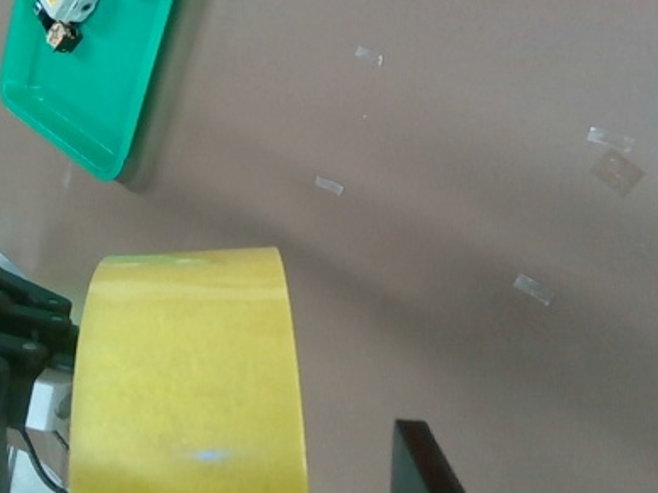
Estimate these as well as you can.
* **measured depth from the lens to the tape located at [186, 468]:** 0.139 metres.
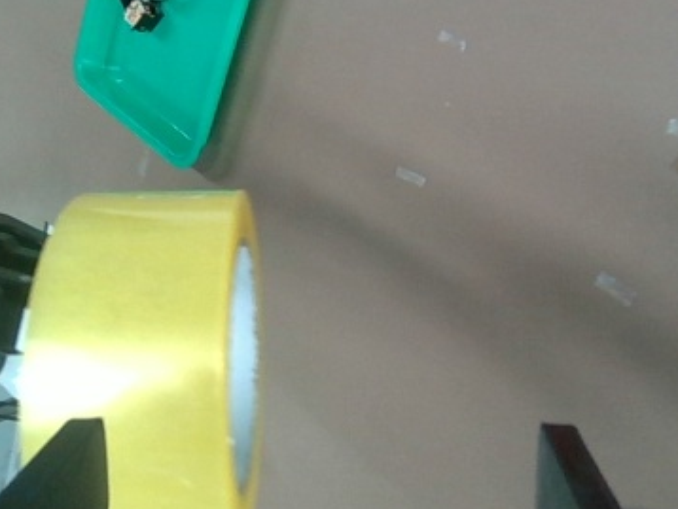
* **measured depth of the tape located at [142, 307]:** 0.215 metres.
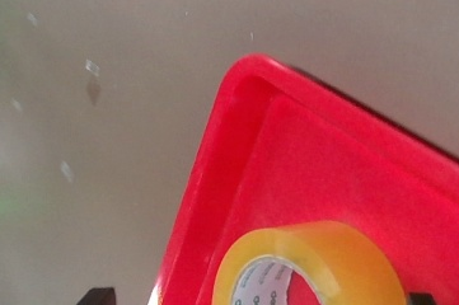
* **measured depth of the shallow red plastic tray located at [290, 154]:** 0.332 metres.
